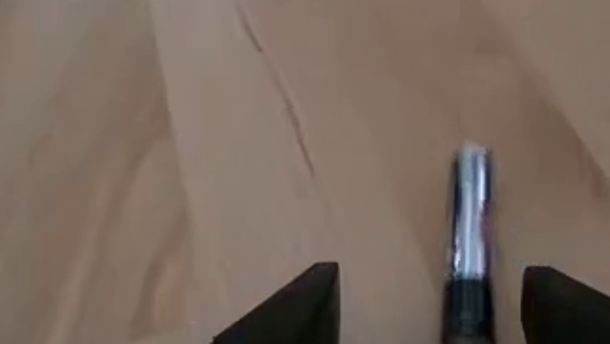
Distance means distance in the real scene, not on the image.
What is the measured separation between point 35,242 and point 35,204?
0.036ft

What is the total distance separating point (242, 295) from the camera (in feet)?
0.421

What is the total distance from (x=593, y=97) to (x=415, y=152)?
0.048 m

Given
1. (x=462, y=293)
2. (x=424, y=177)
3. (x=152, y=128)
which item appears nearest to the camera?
(x=462, y=293)

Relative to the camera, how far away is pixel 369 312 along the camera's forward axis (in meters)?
0.122

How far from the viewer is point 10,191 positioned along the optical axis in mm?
154

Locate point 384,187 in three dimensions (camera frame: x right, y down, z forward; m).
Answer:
(0.018, 0.003, 0.139)

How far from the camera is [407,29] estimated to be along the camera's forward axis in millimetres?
170

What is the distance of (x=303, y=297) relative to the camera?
90 mm

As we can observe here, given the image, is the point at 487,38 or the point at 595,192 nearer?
the point at 595,192

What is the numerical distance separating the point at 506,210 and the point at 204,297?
67 millimetres

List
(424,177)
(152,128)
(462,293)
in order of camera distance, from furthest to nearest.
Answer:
(152,128) → (424,177) → (462,293)

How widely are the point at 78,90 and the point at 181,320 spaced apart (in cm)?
7.8

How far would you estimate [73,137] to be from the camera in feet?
0.531

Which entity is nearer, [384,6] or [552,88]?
[552,88]

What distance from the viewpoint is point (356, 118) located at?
6.02 inches

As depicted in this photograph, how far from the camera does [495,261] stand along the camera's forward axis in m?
0.124

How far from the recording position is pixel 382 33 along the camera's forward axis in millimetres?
171

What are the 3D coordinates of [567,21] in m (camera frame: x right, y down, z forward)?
(0.073, -0.042, 0.165)

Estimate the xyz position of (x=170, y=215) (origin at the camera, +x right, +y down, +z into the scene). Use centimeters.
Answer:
(-3.0, 1.0, 14.3)

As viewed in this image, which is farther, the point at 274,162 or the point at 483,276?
the point at 274,162

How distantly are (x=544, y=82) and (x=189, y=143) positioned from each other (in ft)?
0.298
